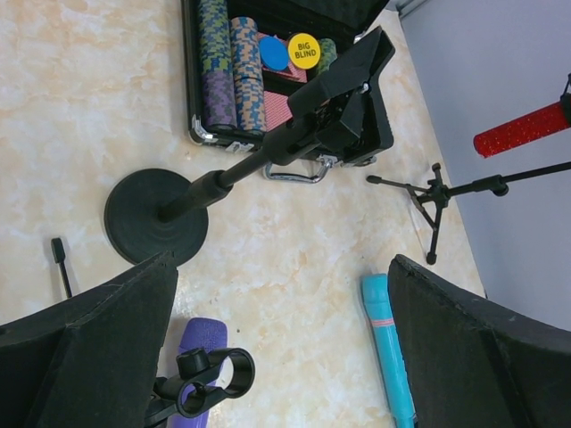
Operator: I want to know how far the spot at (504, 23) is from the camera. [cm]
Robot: 72.6 centimetres.
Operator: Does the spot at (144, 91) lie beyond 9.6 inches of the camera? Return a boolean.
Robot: True
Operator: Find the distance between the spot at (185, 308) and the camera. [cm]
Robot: 41.4 centimetres.
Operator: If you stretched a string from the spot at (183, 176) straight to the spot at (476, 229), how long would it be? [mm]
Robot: 667 millimetres.
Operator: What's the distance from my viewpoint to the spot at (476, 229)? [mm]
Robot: 833 millimetres.
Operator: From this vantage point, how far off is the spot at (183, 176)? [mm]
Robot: 430 millimetres.
